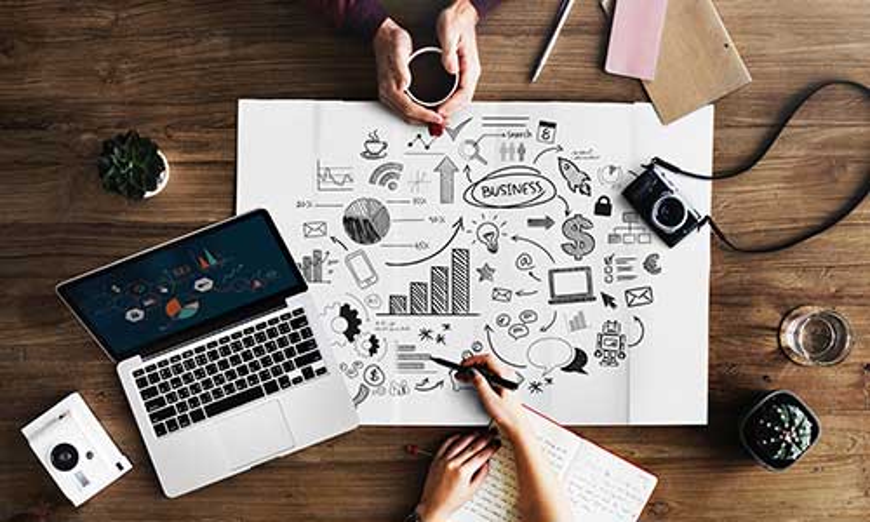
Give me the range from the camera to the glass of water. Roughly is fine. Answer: 2.4 m
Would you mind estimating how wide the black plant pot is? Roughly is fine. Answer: 0.1 m
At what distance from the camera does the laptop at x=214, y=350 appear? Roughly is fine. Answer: 2.4 m
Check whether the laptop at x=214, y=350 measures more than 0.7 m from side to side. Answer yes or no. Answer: No
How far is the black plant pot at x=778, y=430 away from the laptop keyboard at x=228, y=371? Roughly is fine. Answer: 0.8 m
